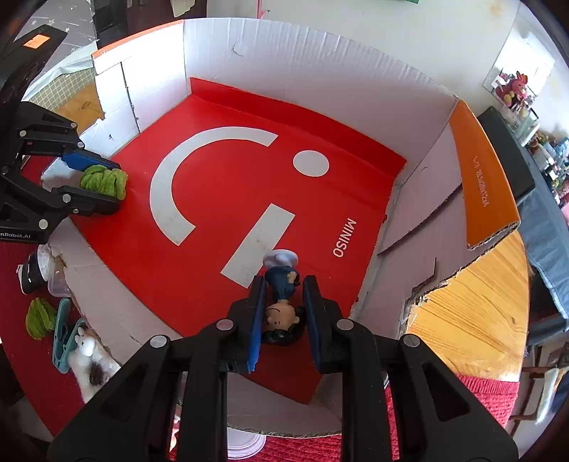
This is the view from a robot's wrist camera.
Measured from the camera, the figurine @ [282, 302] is 10.7 centimeters away.
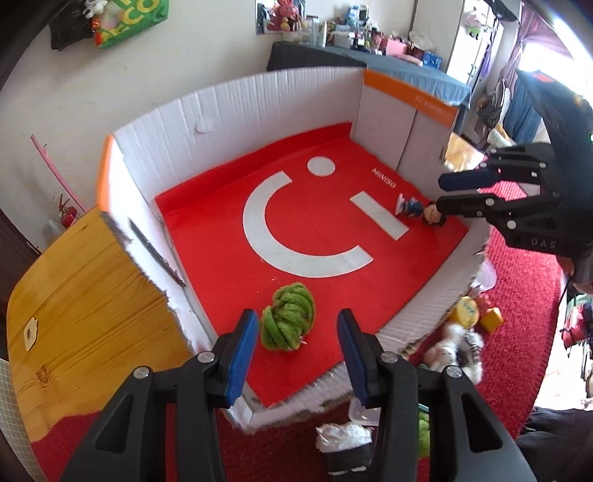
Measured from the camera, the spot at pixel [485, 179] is 13.5 centimeters away.
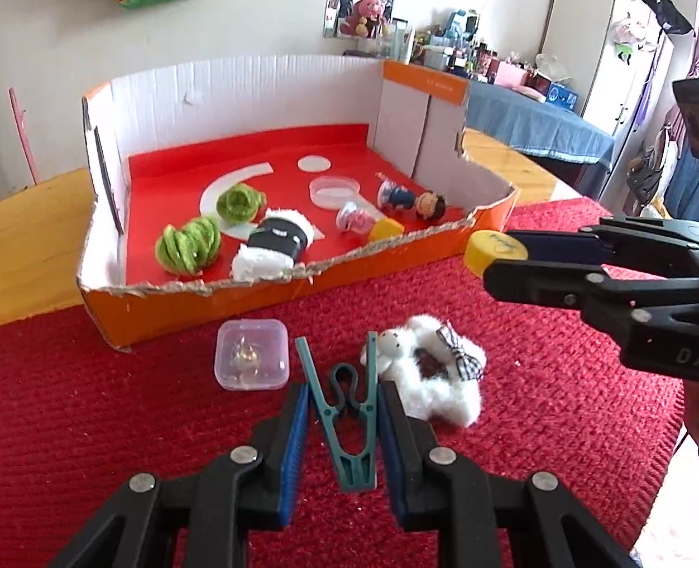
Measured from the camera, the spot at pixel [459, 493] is 6.2 centimeters away.
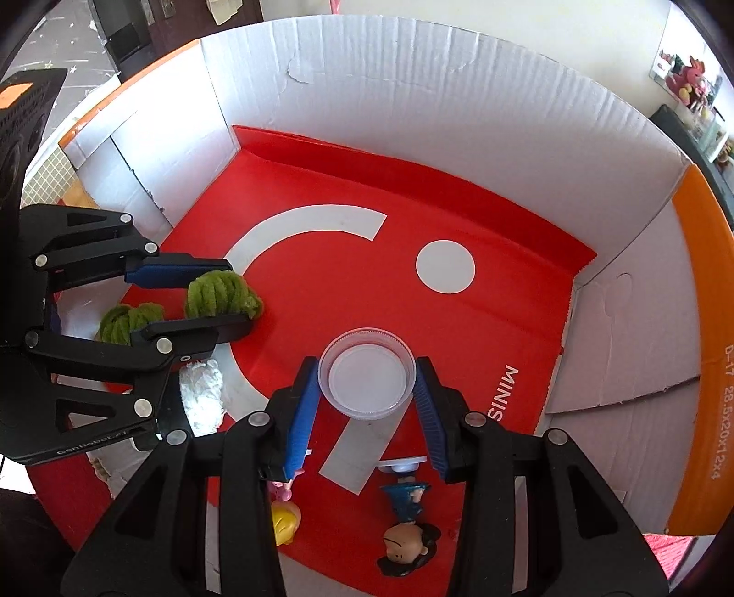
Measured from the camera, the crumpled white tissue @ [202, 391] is 10.3 centimeters away.
